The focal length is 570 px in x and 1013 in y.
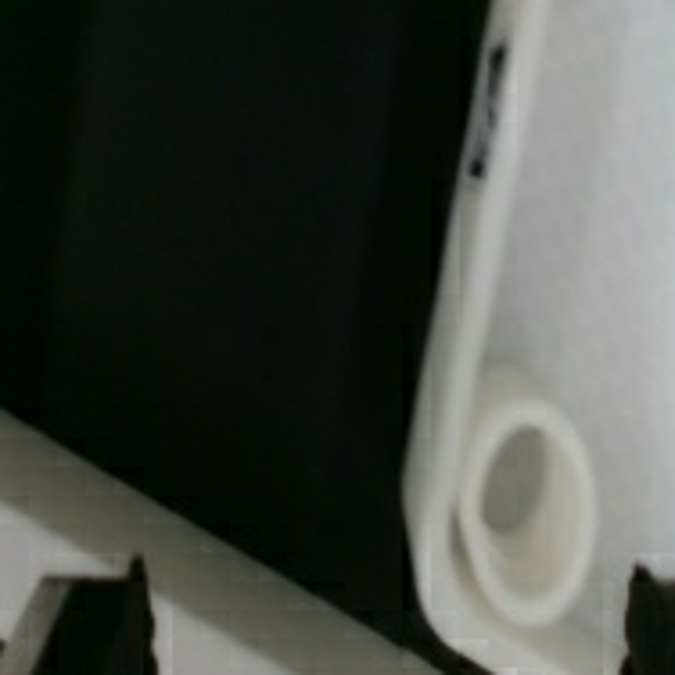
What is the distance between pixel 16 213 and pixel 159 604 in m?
0.077

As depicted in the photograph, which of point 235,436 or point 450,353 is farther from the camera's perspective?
point 235,436

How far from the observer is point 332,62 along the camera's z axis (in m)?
0.161

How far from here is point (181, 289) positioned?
16.8 centimetres

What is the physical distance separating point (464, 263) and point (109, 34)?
0.348 feet

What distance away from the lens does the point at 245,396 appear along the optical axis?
17.1cm

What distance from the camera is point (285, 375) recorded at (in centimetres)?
17.0

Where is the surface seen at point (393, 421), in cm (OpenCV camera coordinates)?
(1.7, 1.4, 17.0)

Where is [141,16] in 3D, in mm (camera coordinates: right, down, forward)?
(-55, -51, 161)

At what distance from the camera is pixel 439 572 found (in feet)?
0.488

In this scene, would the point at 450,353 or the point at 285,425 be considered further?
the point at 285,425

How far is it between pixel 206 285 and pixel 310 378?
0.113 ft

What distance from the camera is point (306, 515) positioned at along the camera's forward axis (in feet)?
0.569

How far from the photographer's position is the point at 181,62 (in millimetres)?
162

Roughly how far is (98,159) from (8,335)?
0.041 m

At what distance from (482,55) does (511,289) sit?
38mm

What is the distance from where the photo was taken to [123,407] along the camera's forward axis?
17.2 centimetres

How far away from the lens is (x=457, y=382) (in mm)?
147

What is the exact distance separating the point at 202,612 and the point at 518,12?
0.122 m

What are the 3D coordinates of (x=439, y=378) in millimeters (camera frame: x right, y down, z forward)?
(28, 6, 155)

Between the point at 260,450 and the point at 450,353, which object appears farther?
the point at 260,450
